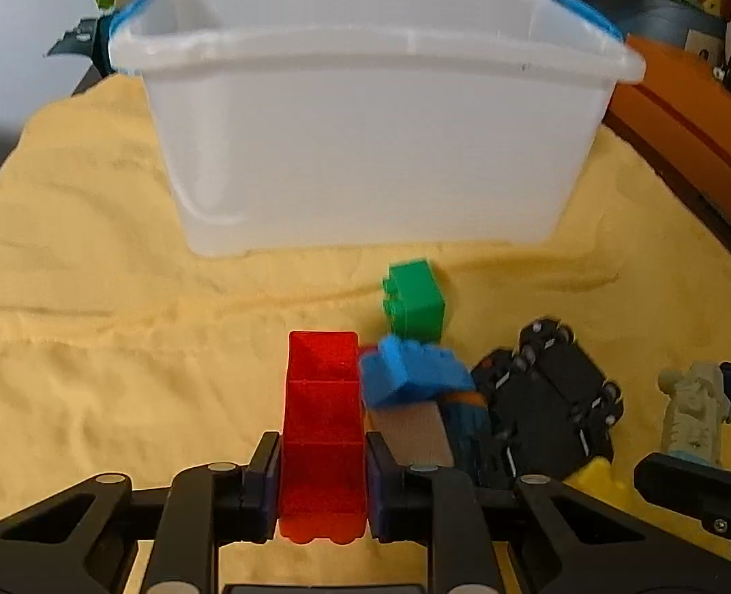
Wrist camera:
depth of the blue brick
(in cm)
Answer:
about 19.5 cm
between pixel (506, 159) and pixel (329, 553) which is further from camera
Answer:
pixel (506, 159)
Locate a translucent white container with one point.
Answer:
(370, 112)
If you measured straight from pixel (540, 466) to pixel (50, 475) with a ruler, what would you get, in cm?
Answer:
about 21.3 cm
